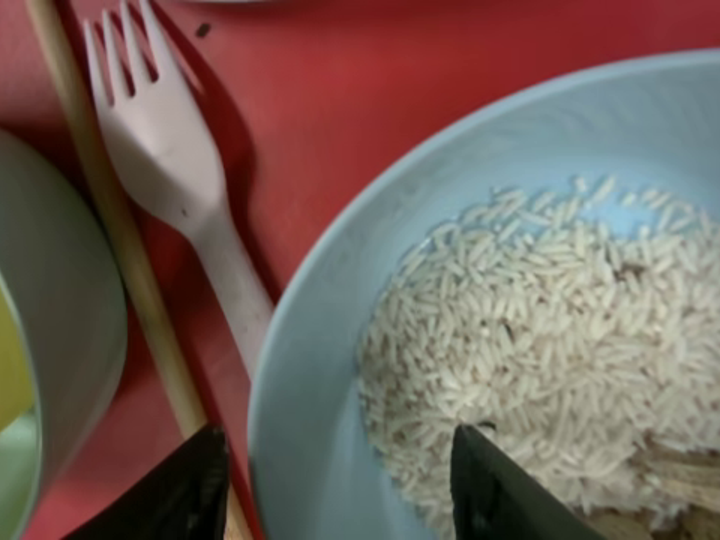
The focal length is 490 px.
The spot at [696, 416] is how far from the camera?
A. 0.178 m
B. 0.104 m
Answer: B
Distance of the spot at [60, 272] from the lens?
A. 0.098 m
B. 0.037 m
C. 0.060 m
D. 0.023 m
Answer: A
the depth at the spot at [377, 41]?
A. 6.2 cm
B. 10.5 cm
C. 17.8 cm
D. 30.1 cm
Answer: B
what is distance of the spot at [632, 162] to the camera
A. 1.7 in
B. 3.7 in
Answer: B
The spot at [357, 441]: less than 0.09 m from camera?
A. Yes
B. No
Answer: B
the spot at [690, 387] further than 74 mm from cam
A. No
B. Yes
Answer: B
